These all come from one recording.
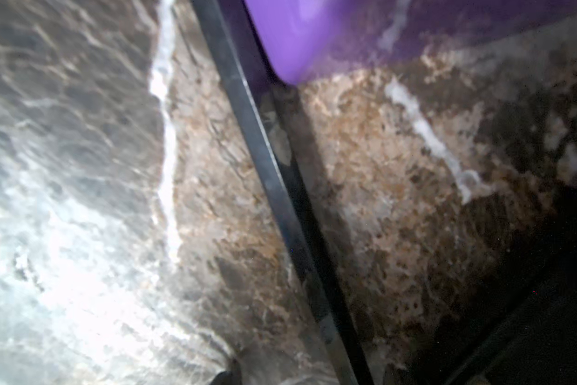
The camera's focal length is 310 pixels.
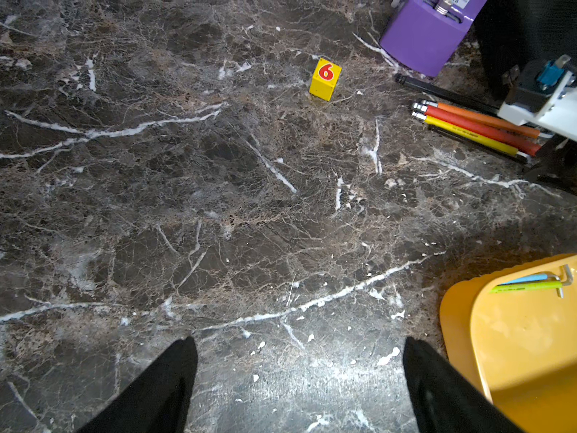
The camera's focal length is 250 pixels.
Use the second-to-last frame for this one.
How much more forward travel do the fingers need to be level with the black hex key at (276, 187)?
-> 0.011 m
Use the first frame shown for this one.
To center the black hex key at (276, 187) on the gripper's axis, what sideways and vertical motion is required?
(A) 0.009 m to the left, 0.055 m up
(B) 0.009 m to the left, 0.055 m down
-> A
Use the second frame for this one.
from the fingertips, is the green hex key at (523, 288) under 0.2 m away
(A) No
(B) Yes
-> A
